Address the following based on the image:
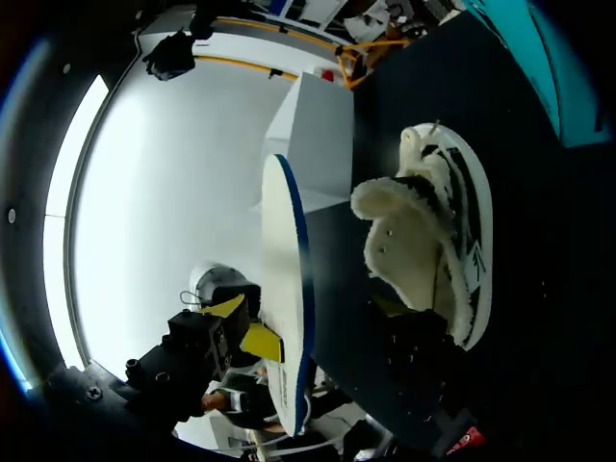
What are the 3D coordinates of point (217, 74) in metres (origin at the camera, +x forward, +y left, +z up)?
(1.378, 0.879, 1.461)

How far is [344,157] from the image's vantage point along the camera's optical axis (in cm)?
39.3

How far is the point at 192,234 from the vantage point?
1.310 meters

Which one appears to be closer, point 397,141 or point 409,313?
point 409,313

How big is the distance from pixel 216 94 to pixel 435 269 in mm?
1967

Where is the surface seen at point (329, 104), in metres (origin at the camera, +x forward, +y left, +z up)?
(0.385, -0.044, 0.270)

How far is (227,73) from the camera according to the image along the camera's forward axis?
4.651 ft

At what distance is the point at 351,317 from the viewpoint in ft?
1.091

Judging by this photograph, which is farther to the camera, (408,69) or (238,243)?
(238,243)

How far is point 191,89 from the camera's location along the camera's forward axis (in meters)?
1.289

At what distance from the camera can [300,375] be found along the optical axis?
91 millimetres

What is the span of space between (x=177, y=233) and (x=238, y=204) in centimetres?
51.6

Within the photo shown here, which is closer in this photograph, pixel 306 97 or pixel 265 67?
pixel 306 97

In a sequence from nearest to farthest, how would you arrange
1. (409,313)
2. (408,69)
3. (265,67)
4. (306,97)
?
(409,313) < (408,69) < (306,97) < (265,67)

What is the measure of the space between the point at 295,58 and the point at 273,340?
228.7 centimetres

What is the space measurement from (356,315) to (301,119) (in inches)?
14.68

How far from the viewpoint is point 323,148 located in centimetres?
37.2

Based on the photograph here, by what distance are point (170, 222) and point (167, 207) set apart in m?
0.118

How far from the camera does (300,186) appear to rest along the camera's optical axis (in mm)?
350

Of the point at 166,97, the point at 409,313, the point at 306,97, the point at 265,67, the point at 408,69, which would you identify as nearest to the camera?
the point at 409,313

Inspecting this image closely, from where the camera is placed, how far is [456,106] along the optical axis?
0.581 ft

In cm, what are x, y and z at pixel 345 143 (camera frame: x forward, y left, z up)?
(39.5, -7.4, 17.6)

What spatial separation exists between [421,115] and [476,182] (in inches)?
6.28
